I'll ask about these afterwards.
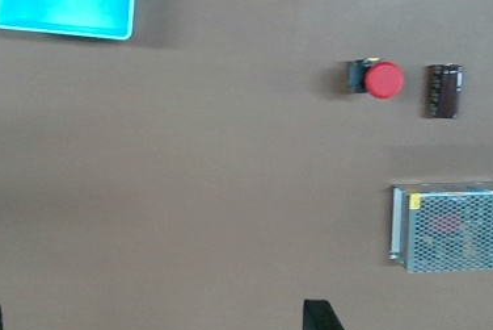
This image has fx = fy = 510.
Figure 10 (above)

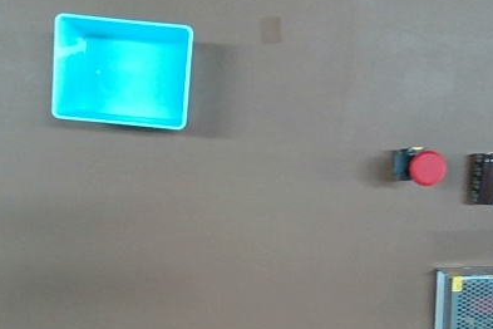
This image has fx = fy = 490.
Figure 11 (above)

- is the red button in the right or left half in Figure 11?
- right
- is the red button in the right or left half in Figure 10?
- right
